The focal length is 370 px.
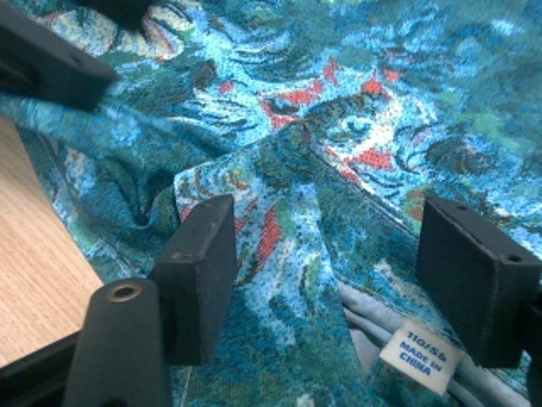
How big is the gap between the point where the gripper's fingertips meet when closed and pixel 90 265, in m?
0.07

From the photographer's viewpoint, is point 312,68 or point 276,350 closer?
point 276,350

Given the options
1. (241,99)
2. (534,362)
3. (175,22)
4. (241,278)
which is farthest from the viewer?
(175,22)

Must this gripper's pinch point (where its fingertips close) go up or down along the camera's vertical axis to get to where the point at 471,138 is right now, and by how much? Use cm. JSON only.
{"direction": "up", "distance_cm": 3.2}

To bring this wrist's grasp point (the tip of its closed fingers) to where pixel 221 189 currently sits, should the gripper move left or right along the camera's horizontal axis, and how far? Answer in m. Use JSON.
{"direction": "left", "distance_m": 0.029}

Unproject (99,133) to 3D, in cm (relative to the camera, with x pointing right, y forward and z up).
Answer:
(-4.9, 10.8, 2.0)

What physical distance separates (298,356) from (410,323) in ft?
0.09

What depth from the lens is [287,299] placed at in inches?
3.22

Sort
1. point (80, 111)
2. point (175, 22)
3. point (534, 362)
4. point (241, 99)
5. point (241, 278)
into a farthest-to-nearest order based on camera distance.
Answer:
point (175, 22) → point (241, 99) → point (80, 111) → point (241, 278) → point (534, 362)

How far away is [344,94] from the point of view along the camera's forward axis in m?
0.14

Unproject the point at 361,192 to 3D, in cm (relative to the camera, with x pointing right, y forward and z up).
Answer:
(2.6, 10.5, 0.3)

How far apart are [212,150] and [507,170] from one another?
98 mm

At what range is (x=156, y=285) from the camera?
6.7cm

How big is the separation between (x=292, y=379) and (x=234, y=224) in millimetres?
36

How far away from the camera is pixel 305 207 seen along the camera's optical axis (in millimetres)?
95

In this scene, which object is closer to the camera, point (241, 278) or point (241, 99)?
point (241, 278)

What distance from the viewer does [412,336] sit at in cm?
8.0

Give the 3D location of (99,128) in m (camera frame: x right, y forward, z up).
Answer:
(-0.049, 0.109, 0.022)

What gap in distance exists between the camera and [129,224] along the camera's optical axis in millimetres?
101

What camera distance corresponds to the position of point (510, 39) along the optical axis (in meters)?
0.15

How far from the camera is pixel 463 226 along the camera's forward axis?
7.5 centimetres

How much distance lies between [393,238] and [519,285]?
0.03 m

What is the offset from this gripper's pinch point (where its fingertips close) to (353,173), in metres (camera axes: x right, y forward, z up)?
(0.011, 0.010, 0.018)

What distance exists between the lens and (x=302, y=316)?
79 millimetres

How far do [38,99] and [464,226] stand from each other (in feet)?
0.39

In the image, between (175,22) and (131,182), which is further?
(175,22)

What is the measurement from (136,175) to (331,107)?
77 mm
